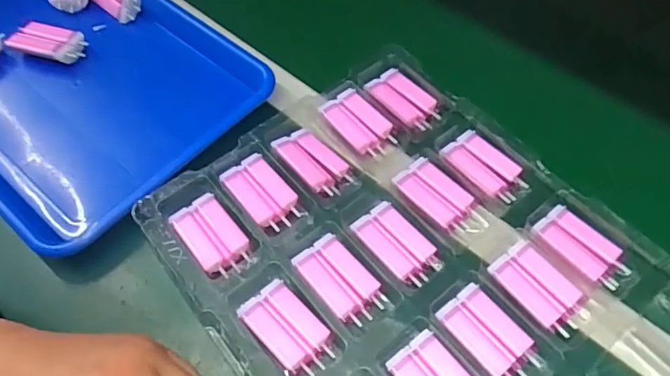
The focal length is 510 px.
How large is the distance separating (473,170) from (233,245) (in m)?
0.207

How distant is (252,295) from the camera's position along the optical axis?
1.221 ft

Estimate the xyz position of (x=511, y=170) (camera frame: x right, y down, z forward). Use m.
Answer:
(0.149, -0.015, 0.433)

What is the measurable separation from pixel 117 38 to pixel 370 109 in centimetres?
31.0

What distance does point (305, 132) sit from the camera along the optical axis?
1.503 ft

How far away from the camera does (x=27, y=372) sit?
27.9 centimetres

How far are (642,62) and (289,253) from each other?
1.709 metres

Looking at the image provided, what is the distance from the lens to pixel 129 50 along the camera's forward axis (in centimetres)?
56.9

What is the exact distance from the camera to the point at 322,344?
1.171 ft

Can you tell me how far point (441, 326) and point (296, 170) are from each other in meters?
0.171

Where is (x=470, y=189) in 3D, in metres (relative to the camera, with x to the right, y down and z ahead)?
(0.112, 0.001, 0.423)

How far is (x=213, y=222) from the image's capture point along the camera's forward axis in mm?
410

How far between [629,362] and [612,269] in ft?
0.222

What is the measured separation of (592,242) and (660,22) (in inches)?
56.55

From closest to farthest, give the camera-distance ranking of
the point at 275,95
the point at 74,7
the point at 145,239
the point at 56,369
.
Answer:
1. the point at 56,369
2. the point at 145,239
3. the point at 275,95
4. the point at 74,7

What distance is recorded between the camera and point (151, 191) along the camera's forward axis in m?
0.410

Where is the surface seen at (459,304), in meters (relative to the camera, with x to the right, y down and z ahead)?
(0.090, 0.084, 0.368)

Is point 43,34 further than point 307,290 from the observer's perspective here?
Yes

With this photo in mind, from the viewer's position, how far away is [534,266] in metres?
0.382

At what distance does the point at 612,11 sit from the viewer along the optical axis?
5.083ft

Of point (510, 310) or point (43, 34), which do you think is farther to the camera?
point (43, 34)

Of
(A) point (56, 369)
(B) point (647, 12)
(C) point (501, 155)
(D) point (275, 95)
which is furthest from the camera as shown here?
(B) point (647, 12)

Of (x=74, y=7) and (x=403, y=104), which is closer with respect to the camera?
(x=403, y=104)
